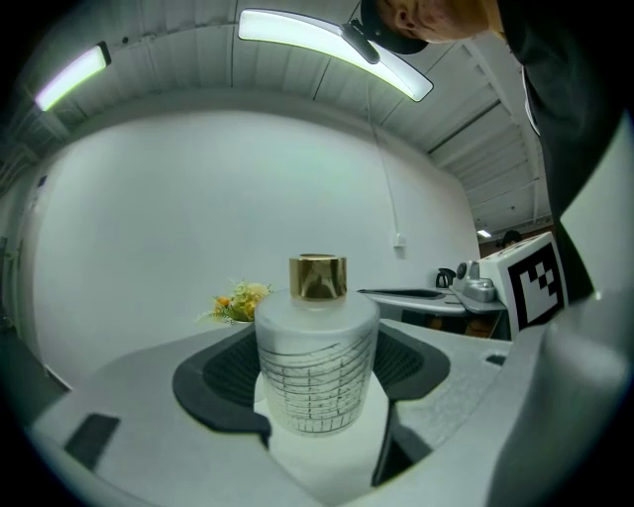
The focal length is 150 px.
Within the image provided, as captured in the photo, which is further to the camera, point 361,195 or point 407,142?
point 407,142

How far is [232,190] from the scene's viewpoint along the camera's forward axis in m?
0.65

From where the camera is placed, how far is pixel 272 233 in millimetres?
672

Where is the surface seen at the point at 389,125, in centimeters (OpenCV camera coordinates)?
(76.5, -134.9, 121.2)

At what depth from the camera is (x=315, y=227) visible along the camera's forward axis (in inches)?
28.85

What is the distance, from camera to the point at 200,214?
58.1cm

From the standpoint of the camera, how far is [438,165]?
139.6 cm

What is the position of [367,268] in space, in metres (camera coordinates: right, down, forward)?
(0.259, 0.090, 0.762)

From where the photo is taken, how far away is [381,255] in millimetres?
809

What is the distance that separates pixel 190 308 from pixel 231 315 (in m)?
0.40

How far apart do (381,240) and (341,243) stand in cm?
27.0

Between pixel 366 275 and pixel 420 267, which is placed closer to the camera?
pixel 366 275

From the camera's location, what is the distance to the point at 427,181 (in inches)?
46.42

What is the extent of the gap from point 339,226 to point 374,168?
58.2cm

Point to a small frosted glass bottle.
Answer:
(315,361)

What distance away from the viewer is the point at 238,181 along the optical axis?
0.66 m

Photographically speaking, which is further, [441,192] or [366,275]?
[441,192]

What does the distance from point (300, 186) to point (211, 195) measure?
0.46m
